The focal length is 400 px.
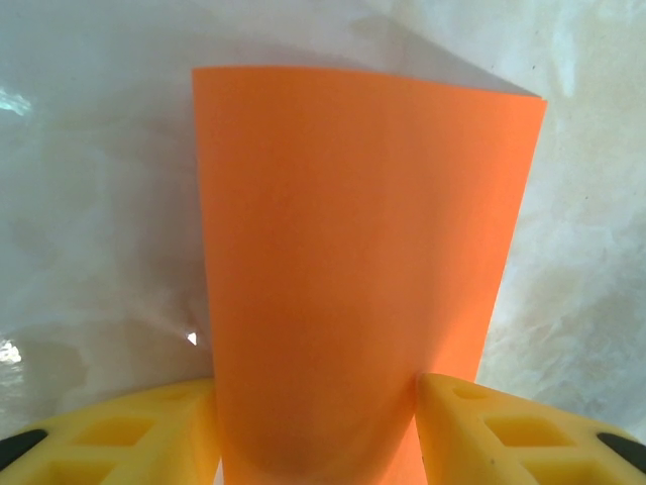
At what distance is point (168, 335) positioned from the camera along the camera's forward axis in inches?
3.14

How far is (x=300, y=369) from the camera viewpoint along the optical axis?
3.35 inches

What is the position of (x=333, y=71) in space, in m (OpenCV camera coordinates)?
(0.003, -0.031, 0.069)

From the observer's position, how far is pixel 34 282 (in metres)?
0.066

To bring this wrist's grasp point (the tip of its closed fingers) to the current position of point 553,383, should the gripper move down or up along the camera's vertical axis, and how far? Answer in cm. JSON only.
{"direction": "down", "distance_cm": 1.9}

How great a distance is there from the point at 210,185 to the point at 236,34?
1.00 inches

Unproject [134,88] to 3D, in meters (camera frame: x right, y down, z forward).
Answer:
(-0.028, -0.025, 0.062)

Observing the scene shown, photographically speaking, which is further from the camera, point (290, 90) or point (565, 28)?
point (565, 28)

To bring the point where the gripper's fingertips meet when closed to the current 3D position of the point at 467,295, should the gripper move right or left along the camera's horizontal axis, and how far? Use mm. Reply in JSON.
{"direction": "right", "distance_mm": 40}

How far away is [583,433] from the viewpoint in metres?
0.064

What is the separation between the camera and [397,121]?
7.9cm

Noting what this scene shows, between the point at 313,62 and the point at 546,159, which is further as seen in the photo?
the point at 546,159

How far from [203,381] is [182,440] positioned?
0.016 m

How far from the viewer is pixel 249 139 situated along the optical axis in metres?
0.070

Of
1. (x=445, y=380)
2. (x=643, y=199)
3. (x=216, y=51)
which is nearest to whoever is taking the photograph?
(x=216, y=51)

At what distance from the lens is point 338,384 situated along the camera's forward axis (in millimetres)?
88

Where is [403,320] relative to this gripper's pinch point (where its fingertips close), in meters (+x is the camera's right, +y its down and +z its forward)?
(0.020, -0.016, 0.002)

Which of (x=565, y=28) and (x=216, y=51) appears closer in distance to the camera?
(x=216, y=51)

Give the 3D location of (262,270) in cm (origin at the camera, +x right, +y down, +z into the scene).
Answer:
(-1.1, 0.5, 7.8)

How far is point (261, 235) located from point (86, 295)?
3.3 centimetres

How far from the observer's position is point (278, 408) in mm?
89

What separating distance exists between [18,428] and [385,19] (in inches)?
4.08

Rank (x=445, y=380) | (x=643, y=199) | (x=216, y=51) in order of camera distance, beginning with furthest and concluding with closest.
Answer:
(x=643, y=199)
(x=445, y=380)
(x=216, y=51)

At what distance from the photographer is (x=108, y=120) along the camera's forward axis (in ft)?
0.203

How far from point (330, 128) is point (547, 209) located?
0.076 m

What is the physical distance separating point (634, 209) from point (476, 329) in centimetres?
7.1

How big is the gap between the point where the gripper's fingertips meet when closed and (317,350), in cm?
1.5
